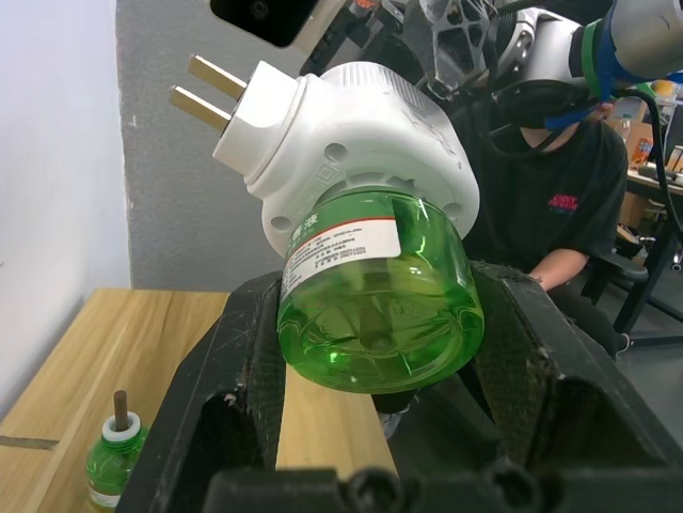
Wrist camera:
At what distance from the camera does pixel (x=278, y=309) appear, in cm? Estimated at 9.2 centimetres.
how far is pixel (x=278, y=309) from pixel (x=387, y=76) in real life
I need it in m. That's roughly 0.070 metres.
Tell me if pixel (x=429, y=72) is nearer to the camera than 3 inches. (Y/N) N
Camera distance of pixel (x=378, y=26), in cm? It's roughly 15.5 centimetres from the lens.
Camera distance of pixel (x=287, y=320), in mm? Around 83 millimetres.
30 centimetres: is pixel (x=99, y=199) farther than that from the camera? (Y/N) Y
